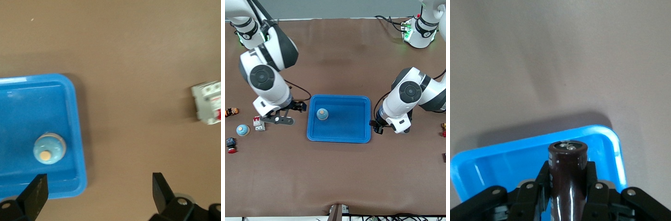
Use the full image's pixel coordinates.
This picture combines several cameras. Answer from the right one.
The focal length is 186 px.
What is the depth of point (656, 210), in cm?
9.4
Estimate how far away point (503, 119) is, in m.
0.291
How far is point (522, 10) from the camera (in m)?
0.251
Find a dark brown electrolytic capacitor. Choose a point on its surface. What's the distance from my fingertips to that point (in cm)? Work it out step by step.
Where the fingertips would meet: at (569, 178), depth ≈ 16.4 cm
Dark brown electrolytic capacitor: at (567, 159), depth ≈ 12.7 cm
Ahead = object depth − fingertip depth = 12.7 − 16.4 = -3.7 cm
Right of the fingertips ≈ 0.1 cm
Down from the fingertips ≈ -2.7 cm
Straight-line distance = √(ahead² + right² + down²) = √((-3.7)² + 0.1² + (-2.7)²) = 4.6 cm
